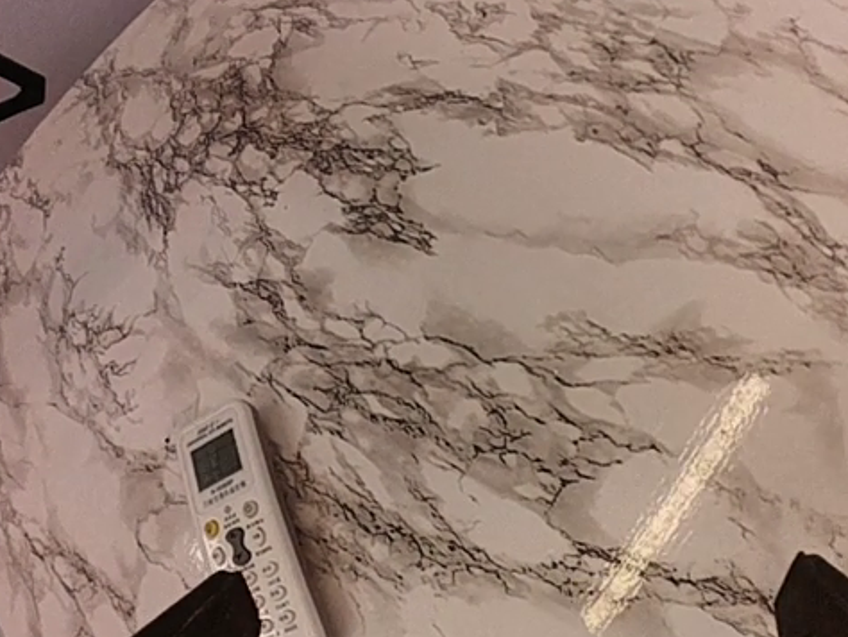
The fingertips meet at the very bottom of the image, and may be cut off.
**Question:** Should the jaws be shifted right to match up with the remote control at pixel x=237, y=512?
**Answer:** no

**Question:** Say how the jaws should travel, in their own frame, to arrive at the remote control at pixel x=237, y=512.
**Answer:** left by 12.6 cm, then down by 11.4 cm, then forward by 12.2 cm

